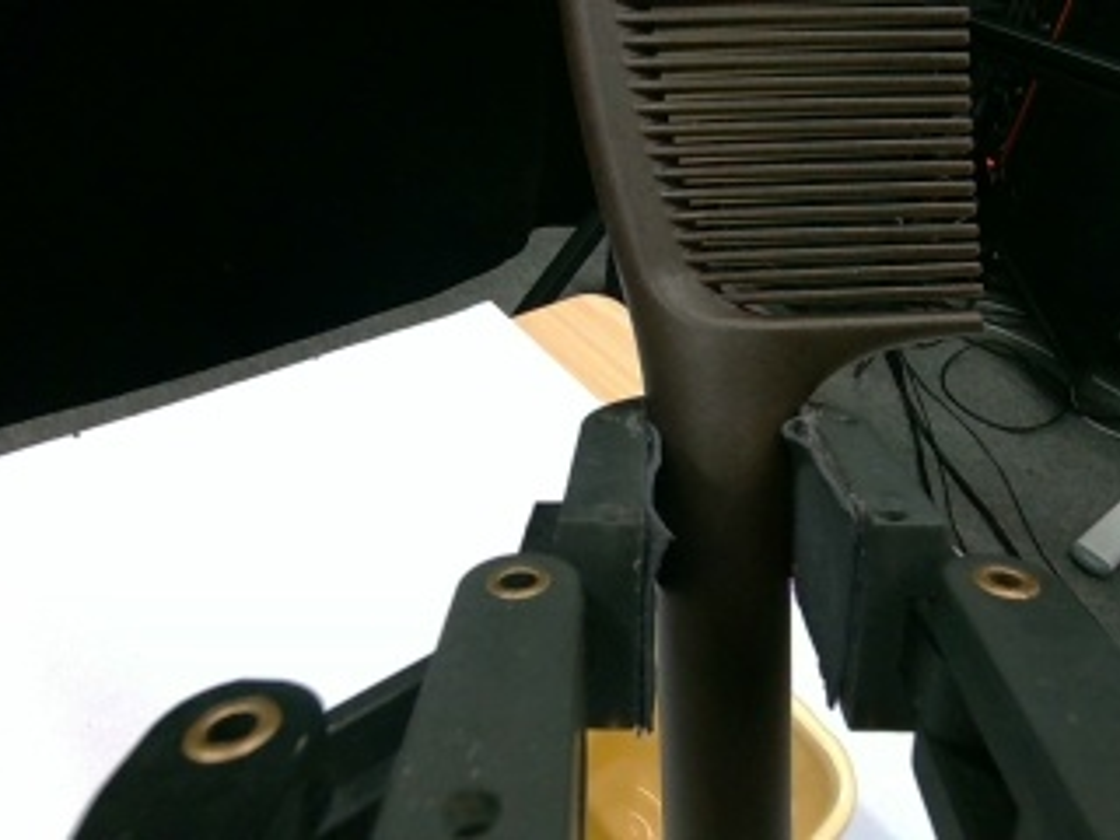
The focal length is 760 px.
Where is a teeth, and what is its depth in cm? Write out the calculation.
Pixel: (803, 103)
Endpoints: (655, 162), (970, 147)
Apparent size = √((970 - 655)² + (162 - 147)²) = 315 px
True size ≈ 4.0 cm
Depth = focal length × true size / apparent size = 760 × 4.0 / 315 = 9.7 cm
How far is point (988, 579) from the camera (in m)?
0.07
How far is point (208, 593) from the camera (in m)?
0.33
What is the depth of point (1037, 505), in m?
1.37
